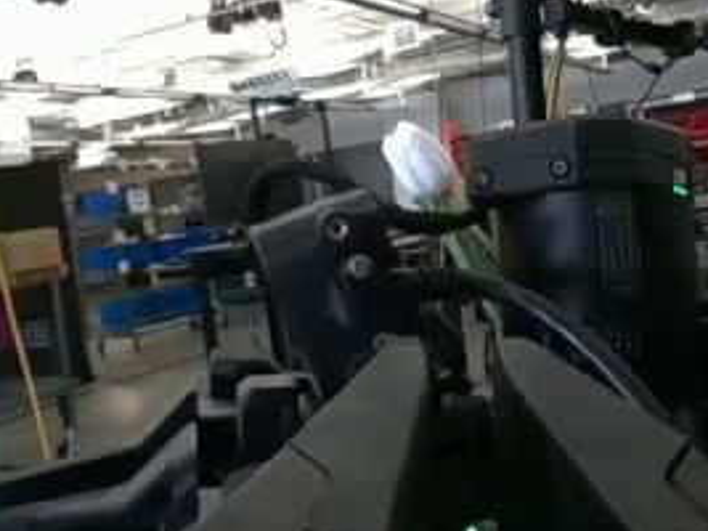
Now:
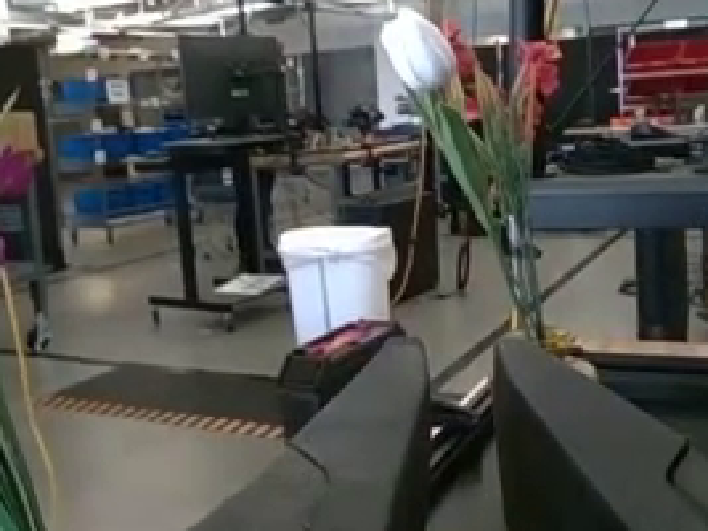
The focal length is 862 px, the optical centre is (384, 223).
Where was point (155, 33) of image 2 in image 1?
[172, 141]
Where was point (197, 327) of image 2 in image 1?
hidden
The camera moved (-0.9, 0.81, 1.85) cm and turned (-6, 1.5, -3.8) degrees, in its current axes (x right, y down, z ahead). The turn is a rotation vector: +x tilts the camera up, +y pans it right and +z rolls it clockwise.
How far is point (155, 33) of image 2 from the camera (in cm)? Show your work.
Same point in image 1: (172, 141)
Lens distortion: small
With the camera's turn undone = (172, 141) rotated by (6, -1.5, 3.8) degrees = (153, 33)
Disparity in x = 153 - 155 = -2 px, too small to triangulate
Depth by eye: about 551.8 cm
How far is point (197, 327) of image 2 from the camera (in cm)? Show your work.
Same point in image 1: hidden, so can't triangulate
Depth by eye: about 433.4 cm
